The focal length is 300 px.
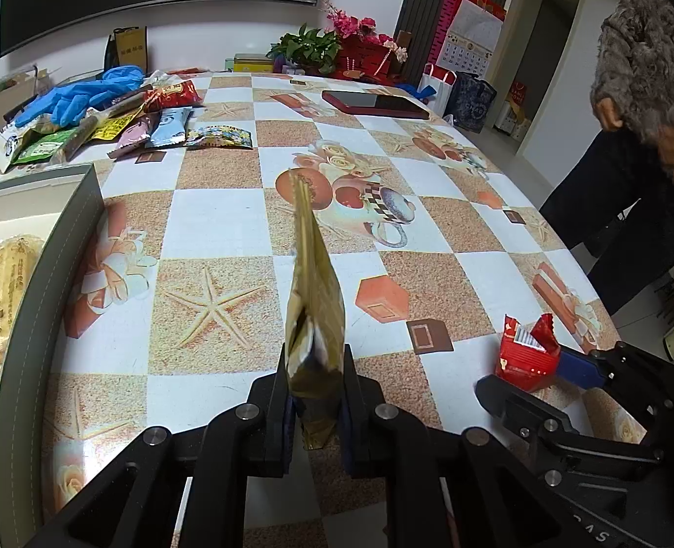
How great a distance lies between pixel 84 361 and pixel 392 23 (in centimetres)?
159.8

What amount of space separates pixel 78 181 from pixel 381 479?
0.694 ft

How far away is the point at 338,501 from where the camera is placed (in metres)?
0.08

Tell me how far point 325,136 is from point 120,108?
0.23 meters

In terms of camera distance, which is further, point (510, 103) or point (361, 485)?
point (510, 103)

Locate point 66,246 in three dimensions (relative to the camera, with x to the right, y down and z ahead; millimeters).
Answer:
(-125, -14, 98)

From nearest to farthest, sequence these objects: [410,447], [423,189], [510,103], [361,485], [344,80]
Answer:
[410,447], [361,485], [423,189], [344,80], [510,103]

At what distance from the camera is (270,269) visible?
0.14 meters

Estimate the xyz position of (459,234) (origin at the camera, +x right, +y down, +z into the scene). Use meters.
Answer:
(0.087, -0.028, 0.200)

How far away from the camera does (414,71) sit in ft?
3.96

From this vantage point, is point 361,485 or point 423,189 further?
point 423,189

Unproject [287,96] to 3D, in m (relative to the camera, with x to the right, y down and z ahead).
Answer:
(-0.056, -0.216, 0.318)

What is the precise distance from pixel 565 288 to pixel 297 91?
0.38 meters

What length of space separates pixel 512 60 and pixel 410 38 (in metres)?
1.96

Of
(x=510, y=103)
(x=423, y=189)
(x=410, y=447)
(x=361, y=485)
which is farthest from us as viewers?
(x=510, y=103)

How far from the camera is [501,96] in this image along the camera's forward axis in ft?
7.79

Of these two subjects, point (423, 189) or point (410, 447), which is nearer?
point (410, 447)

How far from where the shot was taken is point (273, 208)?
0.564 ft

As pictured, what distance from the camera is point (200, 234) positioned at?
0.15 m

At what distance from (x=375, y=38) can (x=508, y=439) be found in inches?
56.44

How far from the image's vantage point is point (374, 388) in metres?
0.09

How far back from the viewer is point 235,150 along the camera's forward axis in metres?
0.21

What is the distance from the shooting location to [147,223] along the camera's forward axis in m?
0.14
